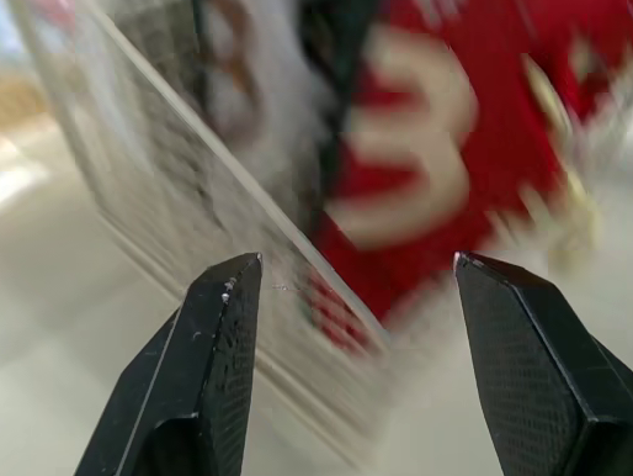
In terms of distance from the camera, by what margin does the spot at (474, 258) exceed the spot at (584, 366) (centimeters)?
3.3 cm
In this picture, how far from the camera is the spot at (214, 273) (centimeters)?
8.3 cm
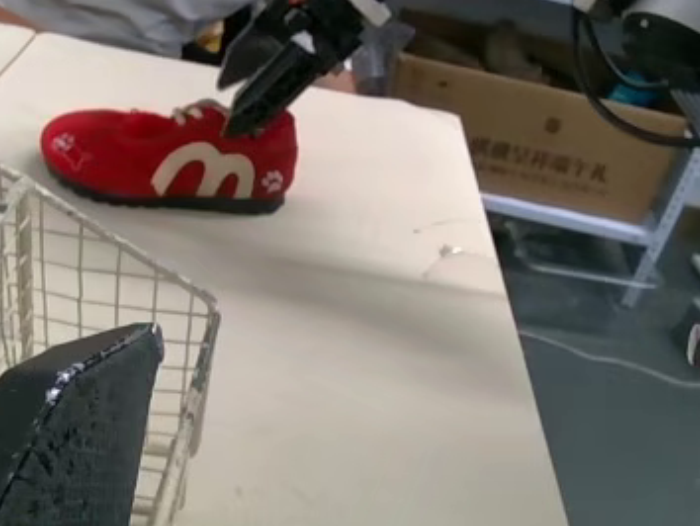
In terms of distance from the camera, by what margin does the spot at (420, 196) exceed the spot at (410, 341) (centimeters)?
14.0 cm
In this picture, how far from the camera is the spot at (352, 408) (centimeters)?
37.0 cm
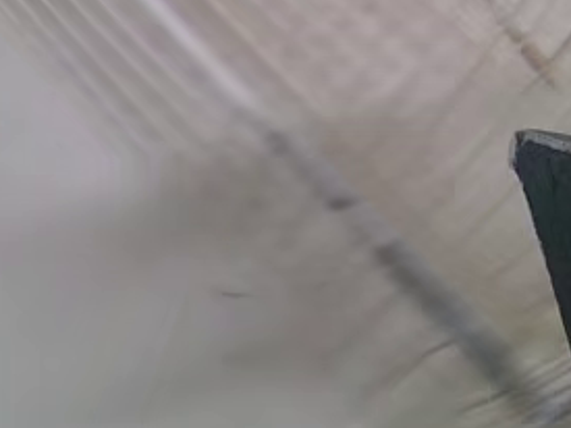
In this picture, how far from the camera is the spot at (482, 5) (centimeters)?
29.9 cm
